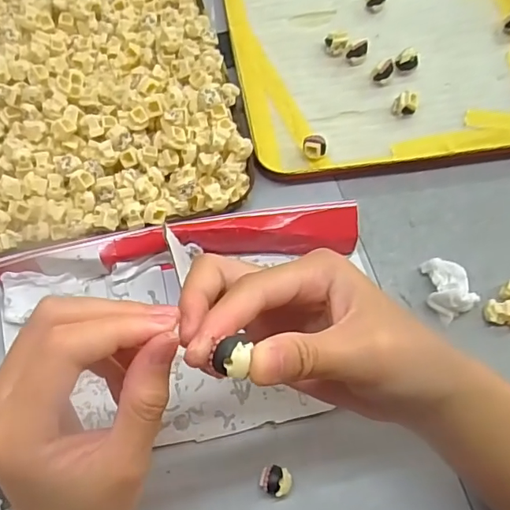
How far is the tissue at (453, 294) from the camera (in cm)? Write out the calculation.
Opposite edges: (431, 258), (460, 315)
True size: about 4.0 cm
Apparent size = sqrt((460 - 431)^2 + (315 - 258)^2) = 64 px
Focal length: about 500 px
Depth = focal length * true size / apparent size = 500 * 4.0 / 64 = 31.2 cm
